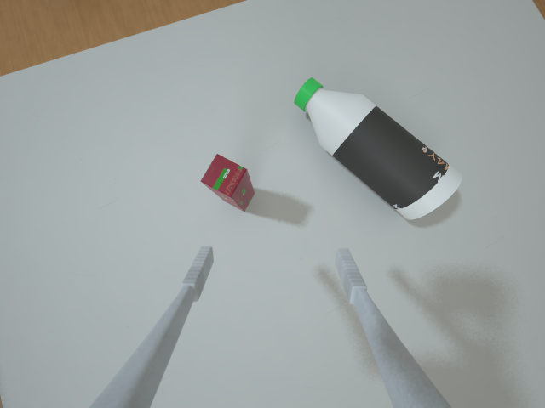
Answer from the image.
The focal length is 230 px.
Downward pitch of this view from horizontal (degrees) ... 82
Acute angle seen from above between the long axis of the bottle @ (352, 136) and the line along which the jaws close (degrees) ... 41
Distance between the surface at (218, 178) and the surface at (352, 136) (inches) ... 4.9
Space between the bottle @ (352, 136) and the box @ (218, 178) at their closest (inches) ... 3.2
